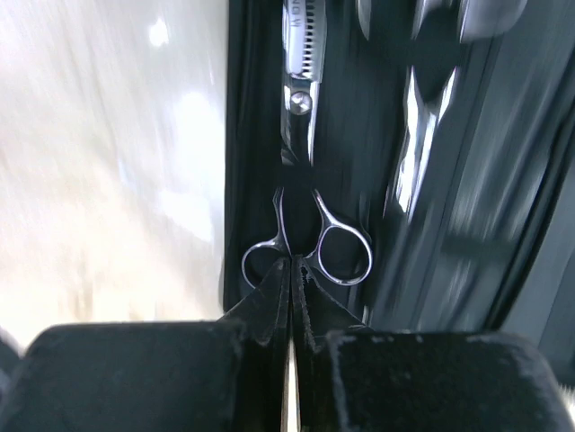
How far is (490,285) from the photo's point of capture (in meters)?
0.160

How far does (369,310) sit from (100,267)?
0.412ft

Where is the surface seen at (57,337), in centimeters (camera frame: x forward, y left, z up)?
(3.3, 2.3, -1.1)

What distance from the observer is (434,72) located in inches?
4.65

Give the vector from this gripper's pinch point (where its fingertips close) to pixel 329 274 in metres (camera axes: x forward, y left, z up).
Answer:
(0.006, -0.017, -0.005)

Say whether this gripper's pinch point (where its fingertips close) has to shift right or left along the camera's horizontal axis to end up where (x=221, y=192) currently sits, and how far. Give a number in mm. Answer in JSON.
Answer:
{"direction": "left", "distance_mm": 29}

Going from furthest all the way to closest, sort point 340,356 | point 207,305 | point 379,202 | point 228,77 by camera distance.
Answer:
point 207,305
point 379,202
point 228,77
point 340,356

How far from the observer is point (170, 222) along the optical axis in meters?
0.153

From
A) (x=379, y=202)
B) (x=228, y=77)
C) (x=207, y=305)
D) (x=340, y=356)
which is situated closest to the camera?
(x=340, y=356)

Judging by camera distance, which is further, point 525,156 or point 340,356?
point 525,156

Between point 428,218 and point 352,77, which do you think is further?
point 428,218

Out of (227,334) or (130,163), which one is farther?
(130,163)

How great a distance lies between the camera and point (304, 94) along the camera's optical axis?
12.2cm

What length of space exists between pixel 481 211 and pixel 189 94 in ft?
0.410

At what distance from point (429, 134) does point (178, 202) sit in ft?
0.337

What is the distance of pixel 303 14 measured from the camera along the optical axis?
0.361ft

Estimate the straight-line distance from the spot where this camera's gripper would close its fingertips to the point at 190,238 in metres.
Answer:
0.047

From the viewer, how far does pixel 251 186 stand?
0.139 meters

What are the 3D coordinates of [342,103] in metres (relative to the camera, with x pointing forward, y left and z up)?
(0.125, -0.017, 0.042)

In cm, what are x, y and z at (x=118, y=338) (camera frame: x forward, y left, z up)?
(3.3, 1.7, -1.1)

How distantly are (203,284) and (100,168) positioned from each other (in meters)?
0.067

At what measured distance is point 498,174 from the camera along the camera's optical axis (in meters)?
0.139

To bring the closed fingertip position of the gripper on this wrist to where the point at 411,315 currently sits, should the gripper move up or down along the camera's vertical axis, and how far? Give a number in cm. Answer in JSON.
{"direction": "down", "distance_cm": 2.6}

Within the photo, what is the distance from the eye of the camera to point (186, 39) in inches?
4.87

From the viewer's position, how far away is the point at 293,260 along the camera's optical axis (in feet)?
0.453
